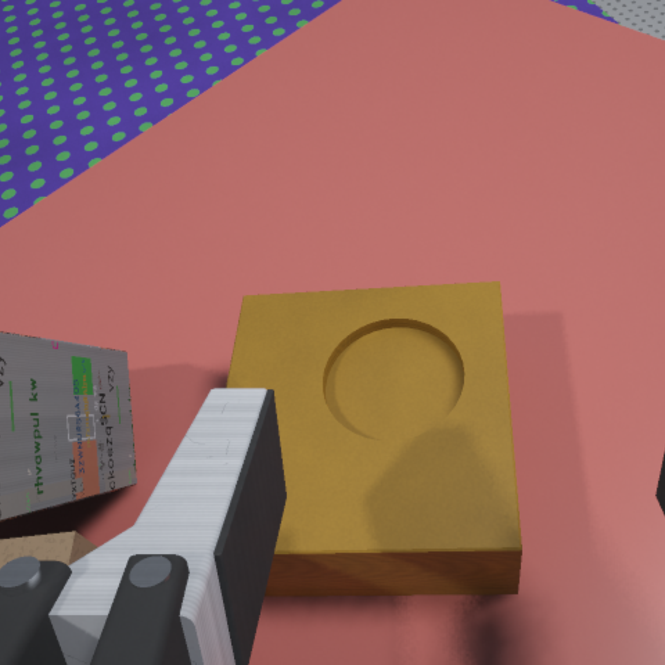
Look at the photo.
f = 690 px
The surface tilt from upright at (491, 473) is 90°.
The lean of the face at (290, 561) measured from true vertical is 0°.
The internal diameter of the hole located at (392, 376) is 1.4 inches.
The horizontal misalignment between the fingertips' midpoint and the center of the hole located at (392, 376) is 1.7 inches.
